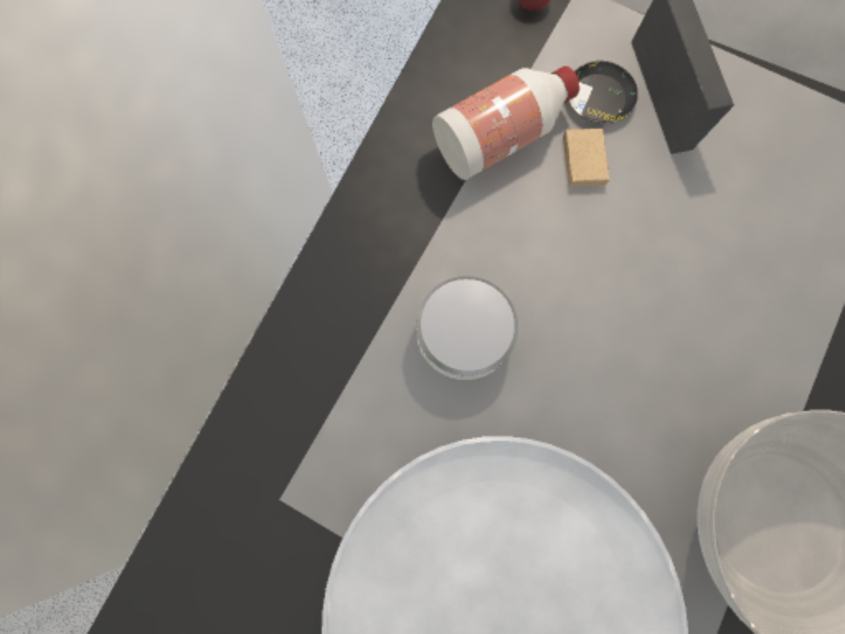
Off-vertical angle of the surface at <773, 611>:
44 deg
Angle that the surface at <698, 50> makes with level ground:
0 deg
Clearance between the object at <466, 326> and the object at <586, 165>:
13.0 cm
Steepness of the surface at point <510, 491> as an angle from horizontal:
0 deg
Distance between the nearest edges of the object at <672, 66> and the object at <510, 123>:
8.2 cm
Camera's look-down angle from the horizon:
77 deg
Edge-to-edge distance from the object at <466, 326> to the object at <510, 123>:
9.4 cm
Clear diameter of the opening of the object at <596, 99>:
6.6 cm
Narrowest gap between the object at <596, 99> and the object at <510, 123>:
0.6 cm
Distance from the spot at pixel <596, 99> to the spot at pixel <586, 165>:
8.0 cm
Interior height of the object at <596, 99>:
0.9 cm
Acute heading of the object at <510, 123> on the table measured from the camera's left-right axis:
32 deg
